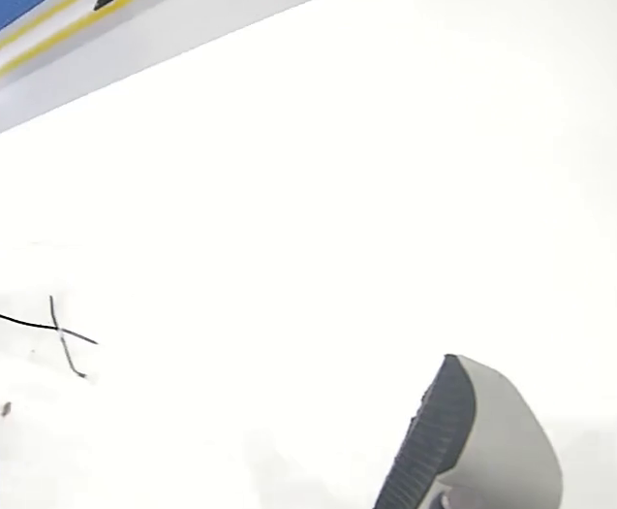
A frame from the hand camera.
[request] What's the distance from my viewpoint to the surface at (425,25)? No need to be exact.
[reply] around 0.34 metres
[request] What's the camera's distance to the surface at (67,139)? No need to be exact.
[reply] around 0.49 metres
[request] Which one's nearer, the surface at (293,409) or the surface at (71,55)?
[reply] the surface at (293,409)
